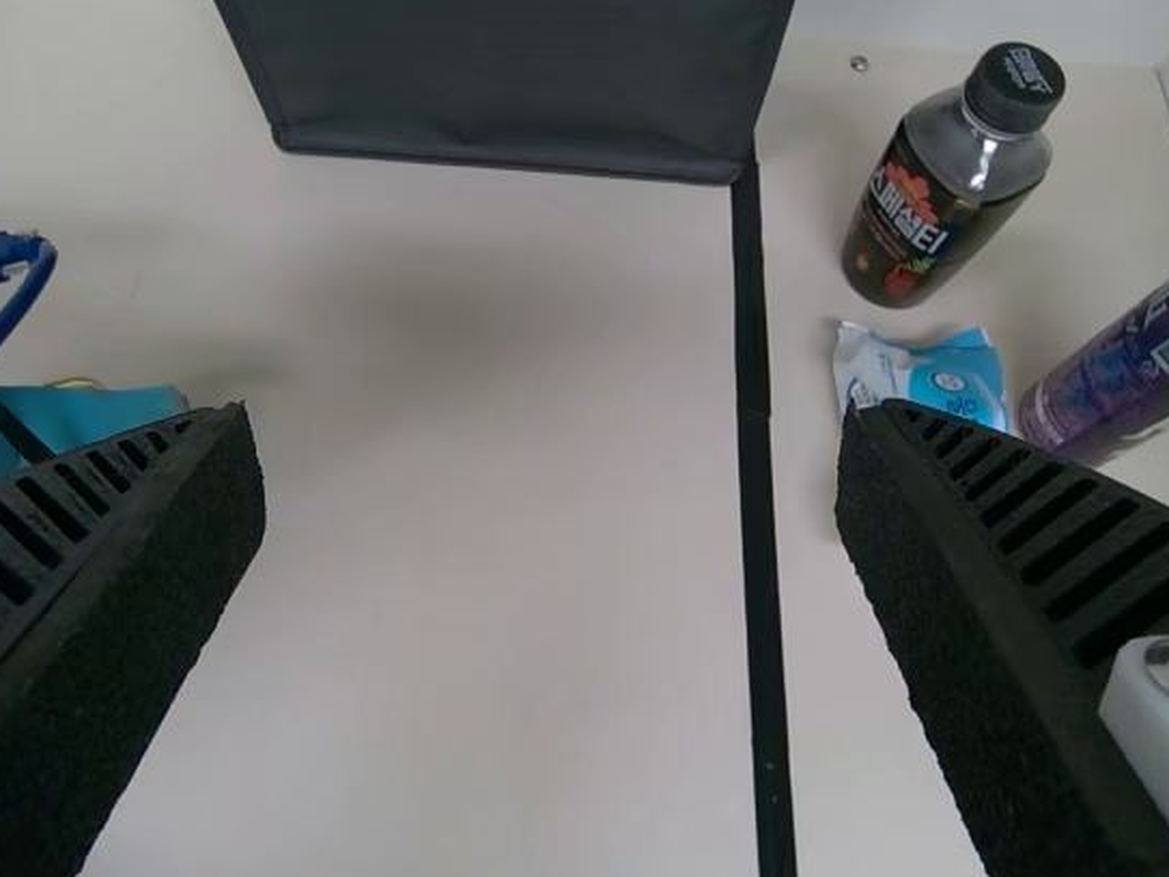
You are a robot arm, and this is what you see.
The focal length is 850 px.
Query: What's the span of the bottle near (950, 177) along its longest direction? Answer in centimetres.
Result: 16.1 cm
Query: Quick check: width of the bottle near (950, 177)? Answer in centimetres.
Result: 7.3 cm
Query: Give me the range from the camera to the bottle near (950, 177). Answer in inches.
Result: 16.1 in
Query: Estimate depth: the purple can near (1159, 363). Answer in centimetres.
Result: 37.9 cm
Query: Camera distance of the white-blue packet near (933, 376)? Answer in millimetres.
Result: 429 mm
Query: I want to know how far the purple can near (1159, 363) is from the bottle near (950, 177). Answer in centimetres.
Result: 12.6 cm
